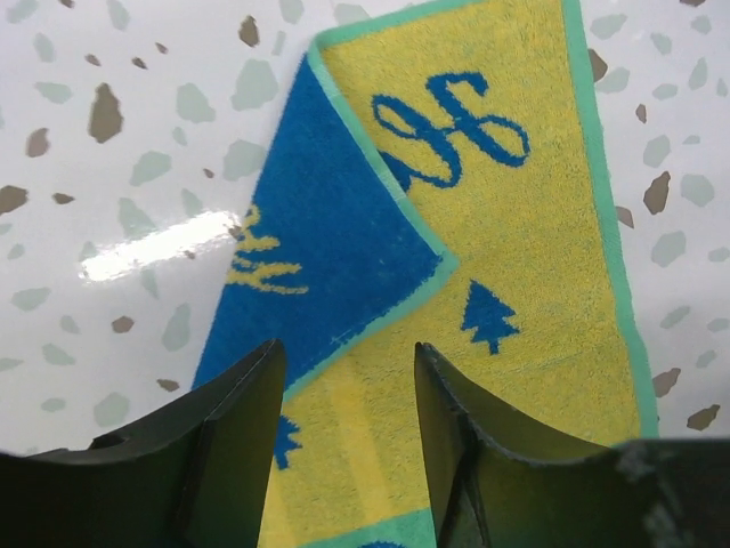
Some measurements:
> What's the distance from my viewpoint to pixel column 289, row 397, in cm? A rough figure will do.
The camera is 21cm from pixel column 289, row 397.
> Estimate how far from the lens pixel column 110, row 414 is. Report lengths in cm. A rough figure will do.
Close to 21cm.
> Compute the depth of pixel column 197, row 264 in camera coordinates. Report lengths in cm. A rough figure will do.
Somewhere near 21cm.
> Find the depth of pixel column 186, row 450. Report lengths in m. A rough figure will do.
Close to 0.07m.
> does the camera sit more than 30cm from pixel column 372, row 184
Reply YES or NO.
NO.
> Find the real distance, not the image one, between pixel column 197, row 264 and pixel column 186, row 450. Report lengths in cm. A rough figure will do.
Straight line: 15cm.
